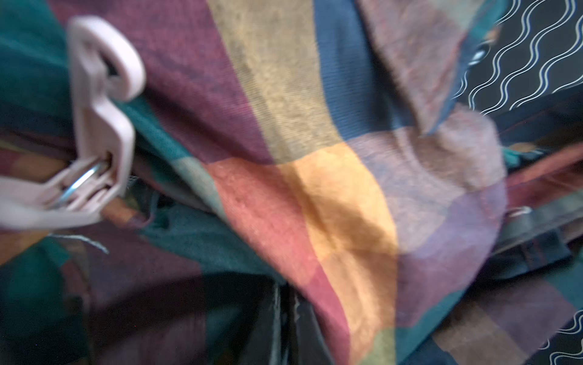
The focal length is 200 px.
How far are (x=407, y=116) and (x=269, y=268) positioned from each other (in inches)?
2.98

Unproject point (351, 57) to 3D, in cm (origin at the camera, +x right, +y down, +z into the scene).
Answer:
(2.1, -3.5, 6.7)

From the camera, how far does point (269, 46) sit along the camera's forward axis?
0.060m

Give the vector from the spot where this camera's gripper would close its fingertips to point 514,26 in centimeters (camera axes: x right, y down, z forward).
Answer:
(48.8, -34.2, 34.0)

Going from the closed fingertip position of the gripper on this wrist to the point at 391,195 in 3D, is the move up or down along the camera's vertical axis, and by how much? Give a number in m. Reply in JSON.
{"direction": "up", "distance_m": 0.042}

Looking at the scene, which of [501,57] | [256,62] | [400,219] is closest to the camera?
[256,62]

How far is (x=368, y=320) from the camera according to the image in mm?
85

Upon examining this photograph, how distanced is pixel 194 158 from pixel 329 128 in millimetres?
47

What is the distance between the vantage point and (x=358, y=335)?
8.3 cm

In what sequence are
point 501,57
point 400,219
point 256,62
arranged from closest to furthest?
point 256,62 < point 400,219 < point 501,57

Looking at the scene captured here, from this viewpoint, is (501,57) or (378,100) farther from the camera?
(501,57)

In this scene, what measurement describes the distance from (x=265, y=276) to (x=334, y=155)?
56 millimetres

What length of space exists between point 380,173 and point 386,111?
0.071 ft

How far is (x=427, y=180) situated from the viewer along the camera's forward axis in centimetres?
8.4

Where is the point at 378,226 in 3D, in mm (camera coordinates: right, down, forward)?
(35, 19, 79)

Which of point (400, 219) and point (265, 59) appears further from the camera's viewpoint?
point (400, 219)

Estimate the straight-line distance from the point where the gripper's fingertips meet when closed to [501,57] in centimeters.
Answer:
66.9

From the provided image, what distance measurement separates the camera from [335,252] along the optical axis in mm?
84

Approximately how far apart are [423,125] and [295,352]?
0.082 m

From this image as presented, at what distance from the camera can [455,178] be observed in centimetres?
8.6

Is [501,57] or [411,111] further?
[501,57]

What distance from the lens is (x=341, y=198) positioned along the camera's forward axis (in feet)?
0.245

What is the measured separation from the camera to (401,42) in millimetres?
67

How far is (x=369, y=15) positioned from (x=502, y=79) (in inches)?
24.77

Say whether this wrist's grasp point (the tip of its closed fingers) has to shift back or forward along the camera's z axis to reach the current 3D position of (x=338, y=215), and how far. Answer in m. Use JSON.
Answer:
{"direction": "back", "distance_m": 0.017}

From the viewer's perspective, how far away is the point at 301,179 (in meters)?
0.073

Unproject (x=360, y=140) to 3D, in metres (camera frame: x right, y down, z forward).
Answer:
(0.027, -0.011, 0.076)
